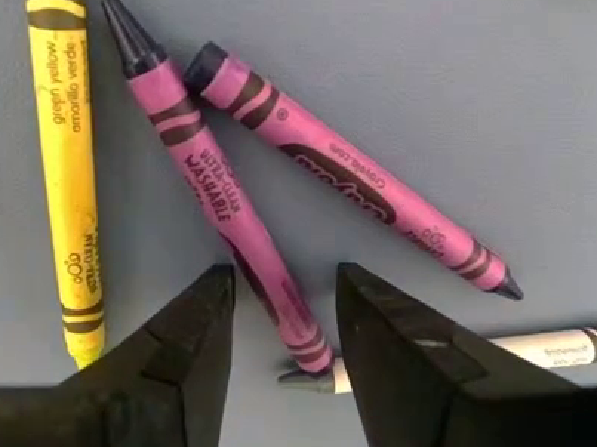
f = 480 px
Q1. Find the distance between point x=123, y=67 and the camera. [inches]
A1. 3.1 in

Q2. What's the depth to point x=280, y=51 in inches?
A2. 3.4 in

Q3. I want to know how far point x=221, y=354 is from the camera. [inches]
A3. 3.2 in

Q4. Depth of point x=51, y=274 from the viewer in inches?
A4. 3.9 in

